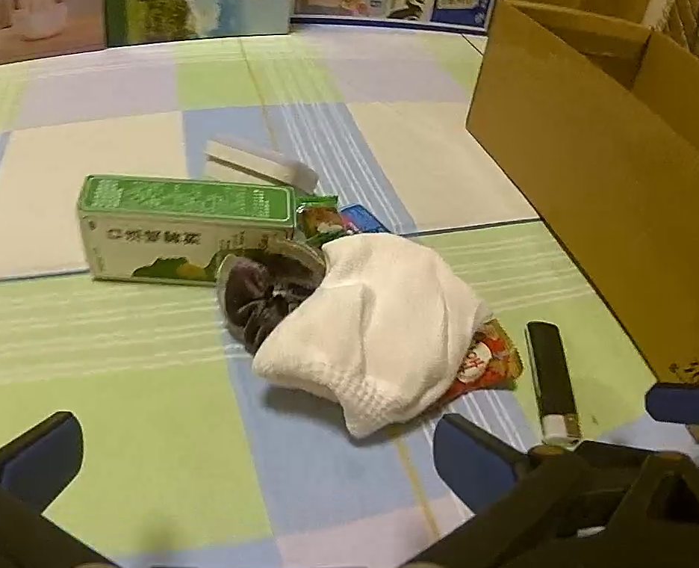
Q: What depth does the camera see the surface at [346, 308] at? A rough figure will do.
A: About 24 centimeters.
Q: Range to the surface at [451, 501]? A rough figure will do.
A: I'd estimate 25 centimeters.
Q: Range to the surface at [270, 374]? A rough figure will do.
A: Roughly 24 centimeters from the viewpoint.
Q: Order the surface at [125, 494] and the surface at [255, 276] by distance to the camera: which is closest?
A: Pretty sure it's the surface at [125, 494].
